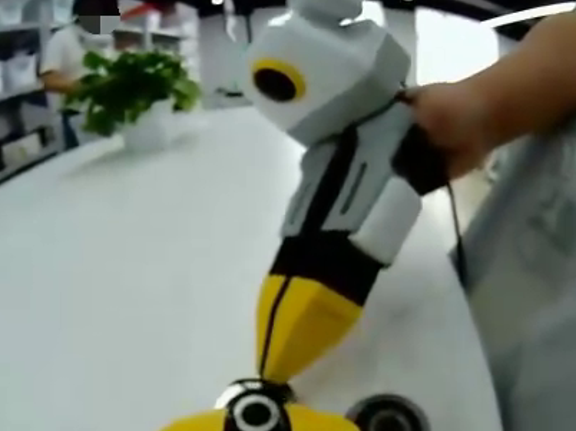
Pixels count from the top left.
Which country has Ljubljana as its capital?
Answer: Slovenia
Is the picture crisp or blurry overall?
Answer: Rather blurry
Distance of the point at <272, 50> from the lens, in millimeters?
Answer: approximately 126 mm
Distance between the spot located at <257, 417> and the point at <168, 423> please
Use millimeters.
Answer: approximately 51 mm
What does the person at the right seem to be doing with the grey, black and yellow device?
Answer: Holding or steadying it by hand
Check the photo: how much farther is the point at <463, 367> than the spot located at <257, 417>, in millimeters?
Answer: approximately 41 mm
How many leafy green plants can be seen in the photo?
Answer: There is one leafy green plant.
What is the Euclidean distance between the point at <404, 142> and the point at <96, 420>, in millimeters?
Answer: approximately 201 mm
